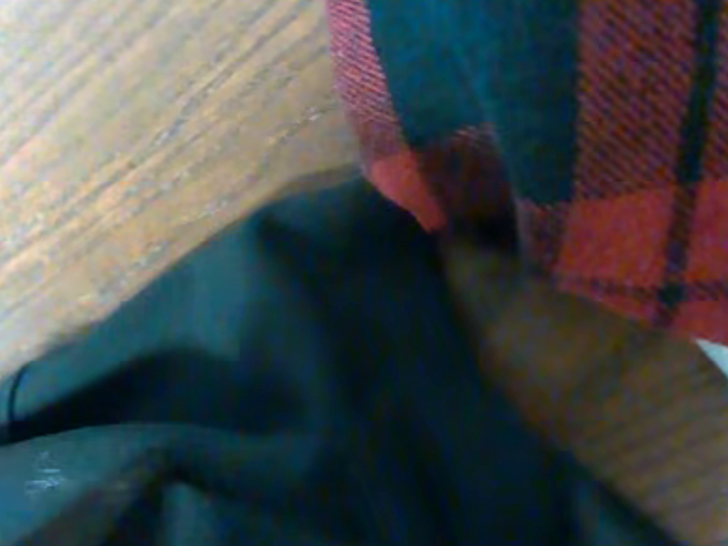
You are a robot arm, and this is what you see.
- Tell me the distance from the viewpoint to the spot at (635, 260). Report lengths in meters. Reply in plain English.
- 0.072 m.
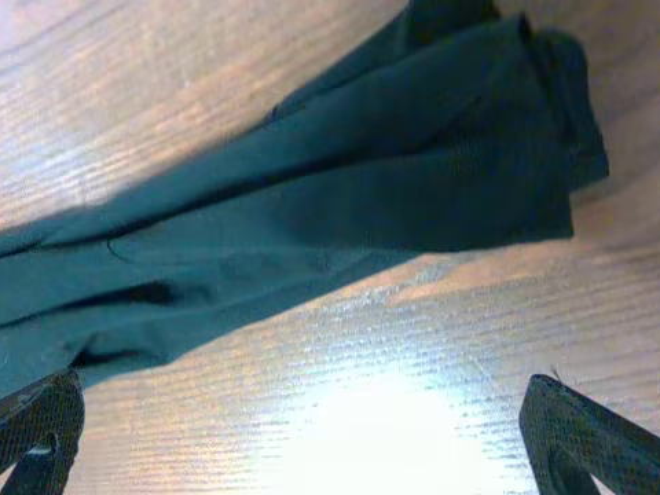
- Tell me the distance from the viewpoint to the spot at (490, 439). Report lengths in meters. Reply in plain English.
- 0.178 m.
